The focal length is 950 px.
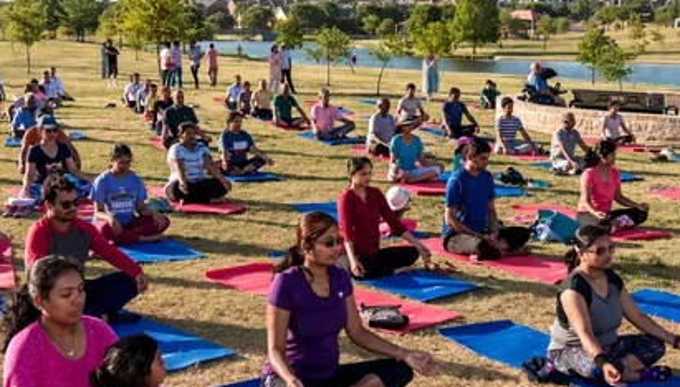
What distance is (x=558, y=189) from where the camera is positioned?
562 inches

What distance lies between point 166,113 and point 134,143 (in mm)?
2973

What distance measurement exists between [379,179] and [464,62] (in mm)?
56666

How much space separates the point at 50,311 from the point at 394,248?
5.21 m

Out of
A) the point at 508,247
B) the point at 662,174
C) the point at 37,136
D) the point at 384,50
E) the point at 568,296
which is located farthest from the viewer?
the point at 384,50

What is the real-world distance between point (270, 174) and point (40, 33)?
28.9 m

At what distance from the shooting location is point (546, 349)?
7.02 metres

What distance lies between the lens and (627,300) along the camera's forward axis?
20.6 feet

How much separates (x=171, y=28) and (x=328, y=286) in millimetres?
32112

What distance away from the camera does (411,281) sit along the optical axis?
9020 millimetres

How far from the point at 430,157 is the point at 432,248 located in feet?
22.2

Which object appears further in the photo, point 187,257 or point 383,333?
point 187,257

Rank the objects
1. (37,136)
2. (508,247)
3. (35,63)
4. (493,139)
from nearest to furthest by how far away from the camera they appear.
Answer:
(508,247)
(37,136)
(493,139)
(35,63)

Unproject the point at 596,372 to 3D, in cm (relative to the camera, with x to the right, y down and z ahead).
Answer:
(168, 118, 616)

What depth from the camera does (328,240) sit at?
5430 mm

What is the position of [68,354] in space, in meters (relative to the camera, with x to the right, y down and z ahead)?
(-1.27, 0.75, 4.48)

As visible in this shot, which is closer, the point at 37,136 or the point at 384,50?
the point at 37,136

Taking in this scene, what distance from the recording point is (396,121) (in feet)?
61.5

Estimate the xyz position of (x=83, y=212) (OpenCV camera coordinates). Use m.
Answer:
(-3.24, 0.24, 12.15)

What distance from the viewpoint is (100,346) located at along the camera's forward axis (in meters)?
4.59

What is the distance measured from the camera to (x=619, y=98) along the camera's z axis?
23.5 metres

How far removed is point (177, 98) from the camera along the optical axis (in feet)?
53.5

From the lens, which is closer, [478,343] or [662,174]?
[478,343]
